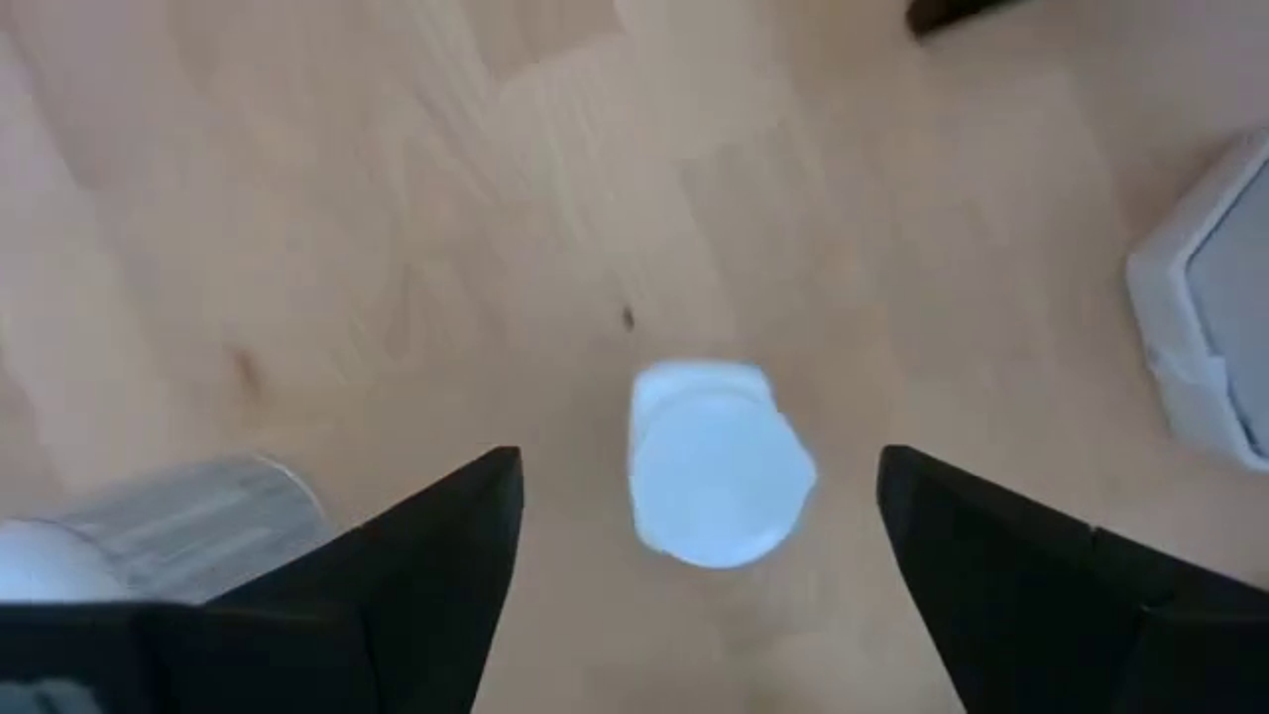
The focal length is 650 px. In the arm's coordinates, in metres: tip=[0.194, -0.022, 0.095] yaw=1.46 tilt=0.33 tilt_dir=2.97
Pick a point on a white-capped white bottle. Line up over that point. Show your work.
White-capped white bottle: at (718, 471)
Going straight down, the gripper lands at: (688, 447)
Gap right in the picture: about 0.007 m
Gap up in the picture: about -0.005 m
Picture right, in the arm's axes = (cos(yaw), sin(yaw)) = (cos(1.46), sin(1.46)) = (0.111, 0.994)
Picture up, in the arm's axes = (-sin(yaw), cos(yaw)) = (-0.994, 0.111)
Move = gap right * picture right + gap up * picture up = 0.007 * (0.111, 0.994) + (-0.005) * (-0.994, 0.111) = (0.006, 0.006) m
Target = tip + move = (0.194, -0.022) + (0.006, 0.006) = (0.200, -0.016) m
Distance to move = sqrt(0.006^2 + 0.006^2) = 0.008 m
Lined up to begin with (within 0.02 m)? 0.008 < 0.02, so yes
